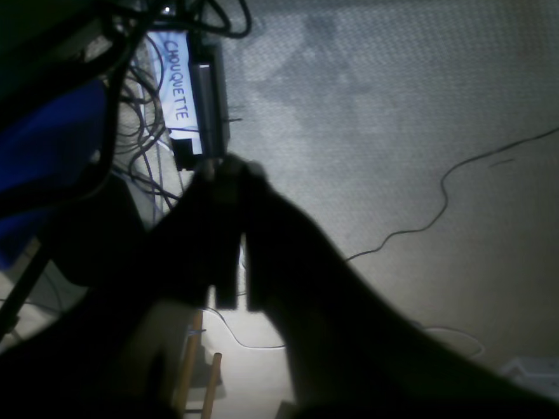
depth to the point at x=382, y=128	743 millimeters
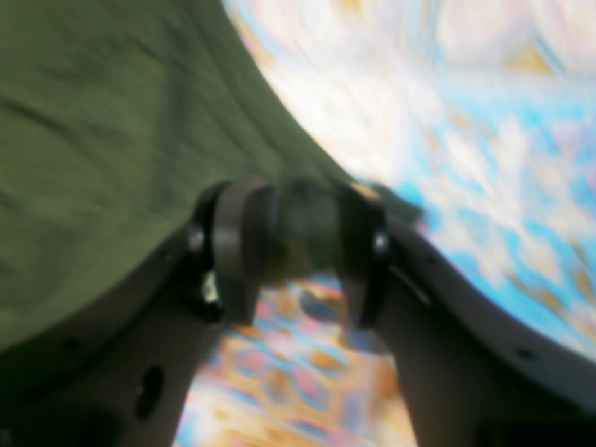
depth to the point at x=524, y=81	139 millimeters
